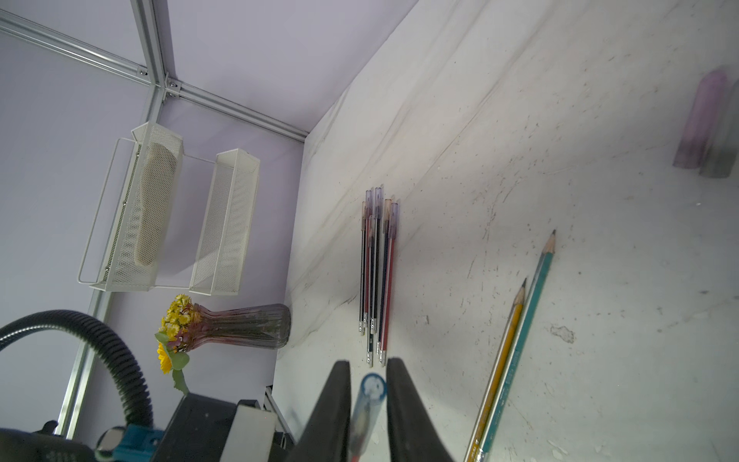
Prompt: Can you see whether the spot at pixel <313, 214> or the spot at pixel <650, 404> is farther from the camera?
Response: spot at pixel <313, 214>

Prompt: Can you see whether the spot at pixel <467, 326> or the spot at pixel <285, 42> is farther from the camera?
Response: spot at pixel <285, 42>

Prompt: Can you see whether the spot at pixel <157, 368> or the spot at pixel <243, 20> is farther from the camera?
Response: spot at pixel <157, 368>

Prompt: Give me the range from the camera to the spot at pixel <475, 332>. Answer in cm. Round it.
Response: 23

Prompt: Give an estimate of the distance between the spot at pixel <650, 404> and the spot at pixel <313, 214>. Answer in cm. Round it.
Response: 60

Prompt: Distance of the spot at pixel <285, 42> relative to the spot at pixel <475, 332> (cm)? Round it.
Response: 61

